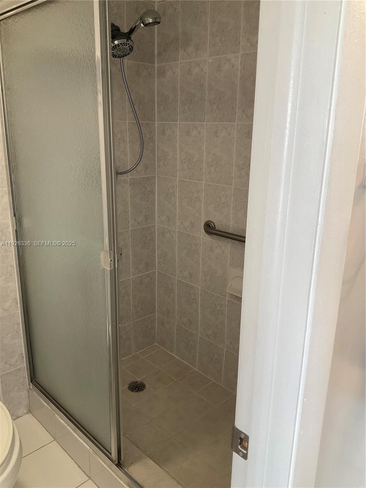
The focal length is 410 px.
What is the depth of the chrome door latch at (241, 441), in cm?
74.3
